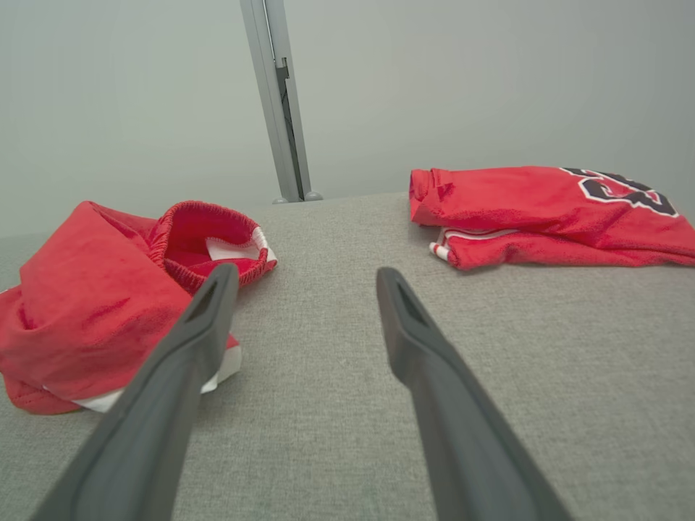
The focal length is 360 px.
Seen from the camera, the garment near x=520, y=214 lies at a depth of 275 mm.
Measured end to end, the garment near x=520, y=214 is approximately 213 mm.
